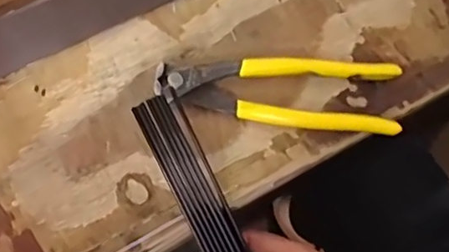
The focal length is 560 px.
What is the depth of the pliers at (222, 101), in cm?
38.5
